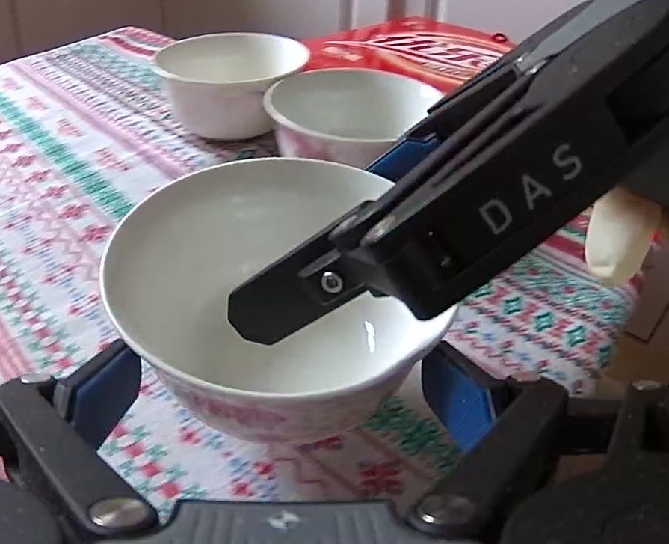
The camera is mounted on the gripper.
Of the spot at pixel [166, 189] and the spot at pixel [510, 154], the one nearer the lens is the spot at pixel [510, 154].
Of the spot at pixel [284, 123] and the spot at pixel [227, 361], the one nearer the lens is the spot at pixel [227, 361].
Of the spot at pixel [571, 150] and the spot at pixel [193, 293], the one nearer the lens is the spot at pixel [571, 150].
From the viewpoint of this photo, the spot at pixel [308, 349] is 18.6 cm away.
